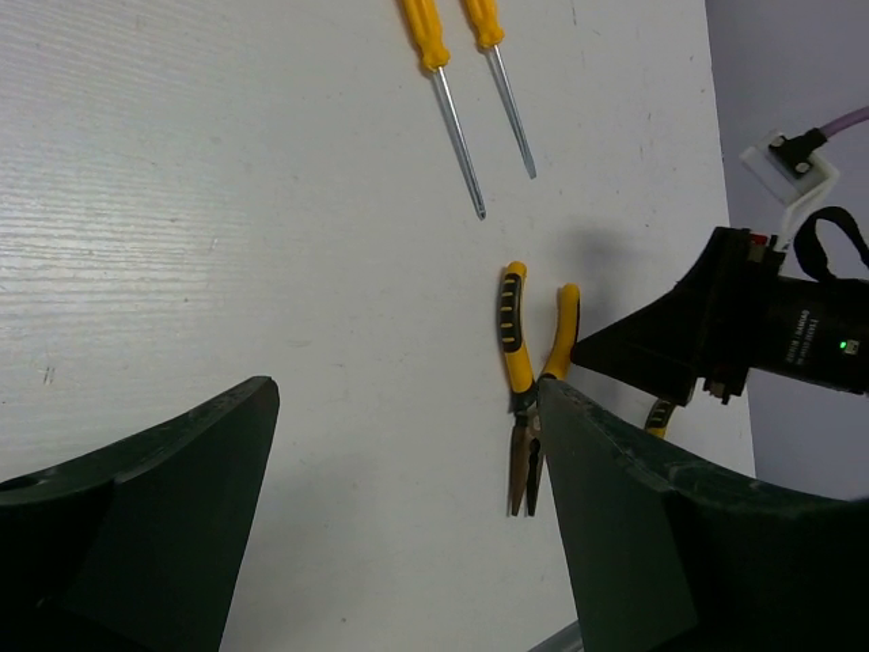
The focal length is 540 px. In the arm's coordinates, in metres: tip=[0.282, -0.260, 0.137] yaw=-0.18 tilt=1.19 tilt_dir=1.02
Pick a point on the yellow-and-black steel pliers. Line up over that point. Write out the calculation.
Yellow-and-black steel pliers: pixel (526, 455)
Where the gripper would land: (236, 401)
Gap right in the image ≈ 0.188 m
Gap up in the image ≈ -0.031 m
Image right, in the arm's axes = (cos(yaw), sin(yaw)) = (cos(-0.18), sin(-0.18)) = (0.984, -0.179)
Image up, in the arm's axes = (-sin(yaw), cos(yaw)) = (0.179, 0.984)
Move = gap right × image right + gap up × image up = 0.188 × (0.984, -0.179) + (-0.031) × (0.179, 0.984) = (0.179, -0.064) m
Goal = tip + move = (0.282, -0.260) + (0.179, -0.064) = (0.461, -0.324) m
Distance to move = √(0.179² + (-0.064)²) = 0.190 m
Lined up before the move (within 0.02 m)? 0.190 ≥ 0.02, so no
